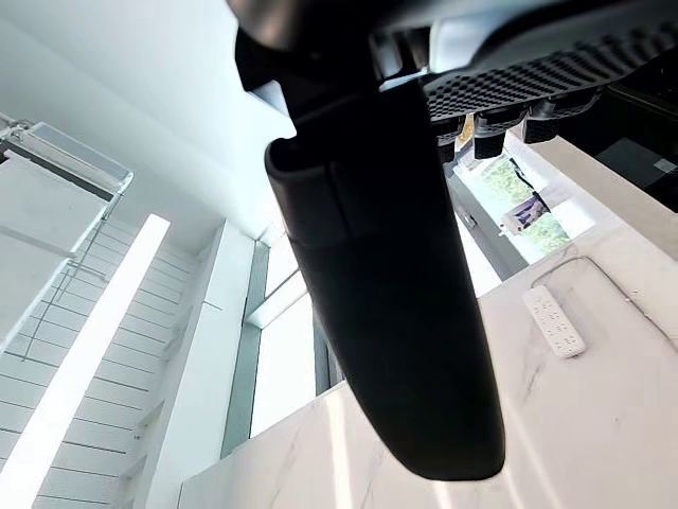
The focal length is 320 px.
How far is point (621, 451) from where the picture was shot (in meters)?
0.525

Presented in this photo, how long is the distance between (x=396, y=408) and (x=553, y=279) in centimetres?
71.6

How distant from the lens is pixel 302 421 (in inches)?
42.07

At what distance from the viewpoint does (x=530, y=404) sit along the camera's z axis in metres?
0.671

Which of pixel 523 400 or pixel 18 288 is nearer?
pixel 523 400

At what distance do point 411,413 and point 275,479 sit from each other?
1.203 metres

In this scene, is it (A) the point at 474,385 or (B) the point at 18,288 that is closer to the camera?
(A) the point at 474,385

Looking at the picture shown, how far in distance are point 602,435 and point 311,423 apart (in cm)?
76.9

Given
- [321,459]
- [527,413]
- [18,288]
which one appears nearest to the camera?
[527,413]

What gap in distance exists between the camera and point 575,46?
48 millimetres

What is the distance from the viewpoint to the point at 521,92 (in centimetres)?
6.5

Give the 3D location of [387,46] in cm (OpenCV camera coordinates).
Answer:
(0.6, -2.9, 4.4)

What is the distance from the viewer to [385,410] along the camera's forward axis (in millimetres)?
57

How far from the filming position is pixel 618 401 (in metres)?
0.563

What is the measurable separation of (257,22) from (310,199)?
2.4cm

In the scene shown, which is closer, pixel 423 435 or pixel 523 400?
pixel 423 435

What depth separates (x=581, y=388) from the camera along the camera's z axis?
0.617 m

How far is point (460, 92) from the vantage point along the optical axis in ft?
0.206

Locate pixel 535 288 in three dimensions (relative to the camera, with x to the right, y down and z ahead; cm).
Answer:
(45.6, 7.6, 77.4)

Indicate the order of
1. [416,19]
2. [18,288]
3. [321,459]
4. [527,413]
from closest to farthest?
[416,19]
[527,413]
[321,459]
[18,288]

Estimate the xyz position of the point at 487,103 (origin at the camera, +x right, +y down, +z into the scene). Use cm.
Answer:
(3.1, -3.4, 7.1)

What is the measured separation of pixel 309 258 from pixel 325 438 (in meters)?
1.064
